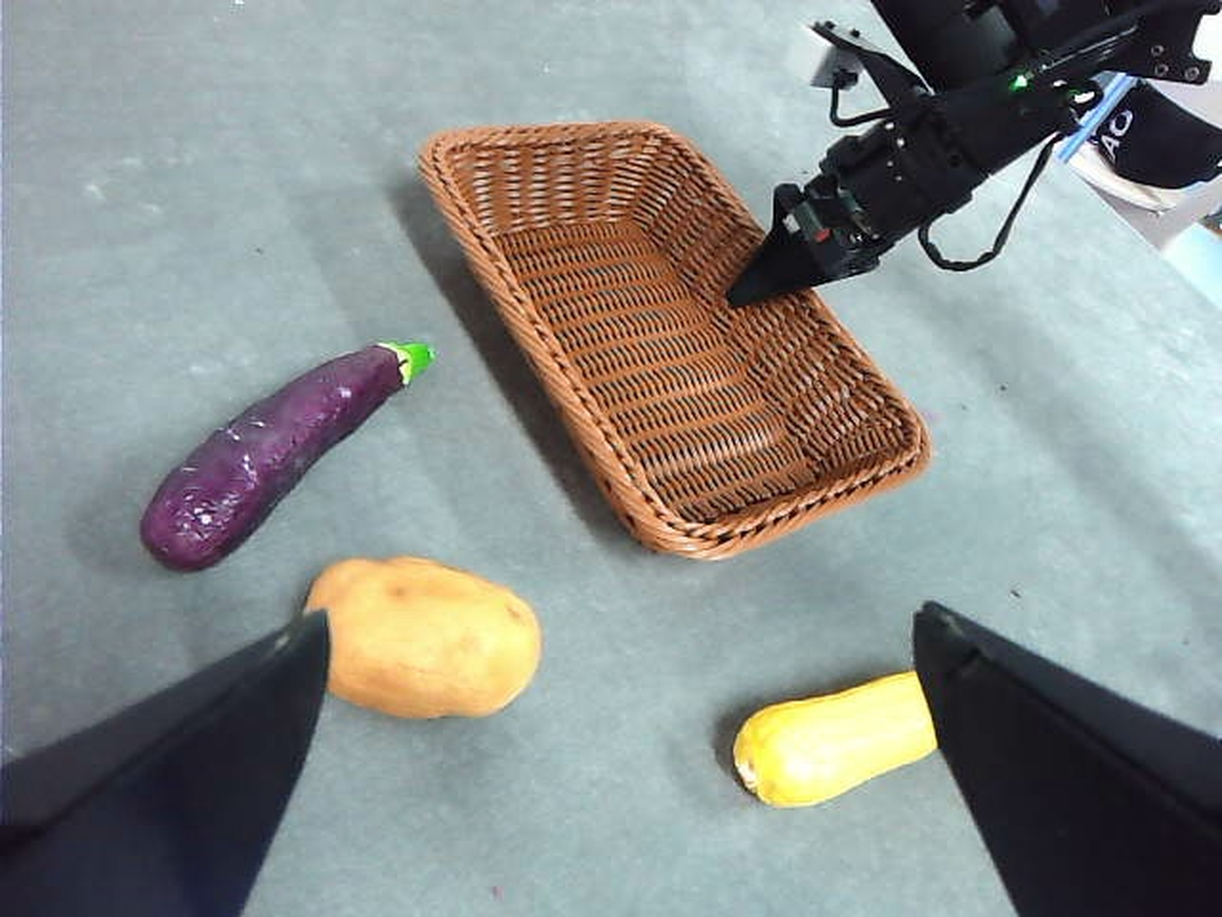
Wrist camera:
### Seen from in front of a backlit sign showing this photo, does the purple eggplant seen at (210, 505) appear to the right or left of the potato seen at (430, 640)?
left

### Pulling the purple eggplant seen at (210, 505) toward the side edge of the photo it's farthest from: left or right?
right

